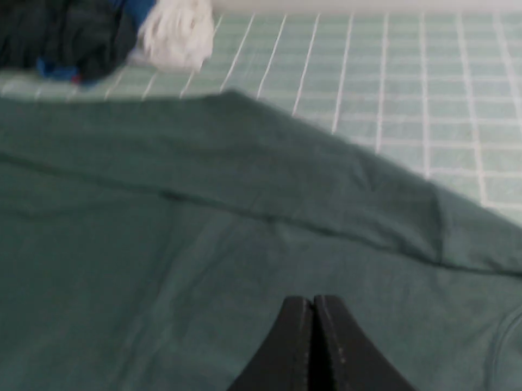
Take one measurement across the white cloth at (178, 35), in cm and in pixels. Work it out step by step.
Real size ~ 9.9 cm
Opposite edges: (138, 35), (213, 35)
Size in pixels = 213 - 138 = 75 px
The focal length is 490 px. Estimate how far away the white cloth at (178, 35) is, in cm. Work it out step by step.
Distance from the camera = focal length * real size / size in pixels = 490 * 9.9 / 75 = 64.7 cm
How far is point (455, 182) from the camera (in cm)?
45.8
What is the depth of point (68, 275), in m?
0.43
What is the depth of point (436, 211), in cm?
42.5
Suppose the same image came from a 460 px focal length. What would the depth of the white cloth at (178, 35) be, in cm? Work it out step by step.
Distance from the camera = focal length * real size / size in pixels = 460 * 9.9 / 75 = 60.7 cm
